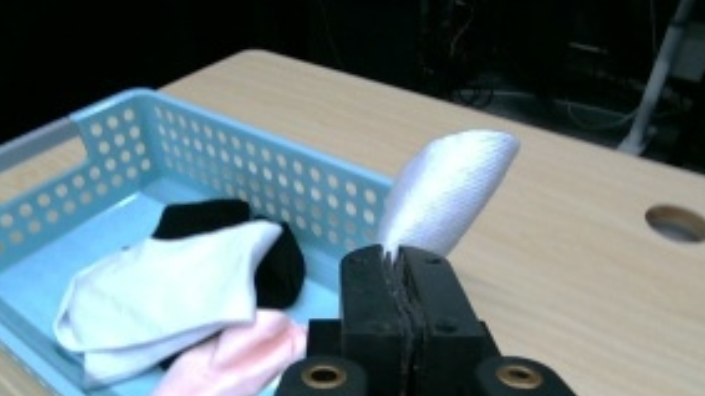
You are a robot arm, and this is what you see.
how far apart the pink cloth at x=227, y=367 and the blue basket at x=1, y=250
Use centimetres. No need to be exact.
Approx. 21 centimetres.
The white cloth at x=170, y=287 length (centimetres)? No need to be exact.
Approx. 14 centimetres.
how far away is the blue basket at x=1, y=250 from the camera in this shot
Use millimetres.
Approx. 395 millimetres.
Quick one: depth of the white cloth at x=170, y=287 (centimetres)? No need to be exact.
Approx. 33 centimetres.
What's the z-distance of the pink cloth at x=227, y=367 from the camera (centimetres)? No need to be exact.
Approx. 31 centimetres.
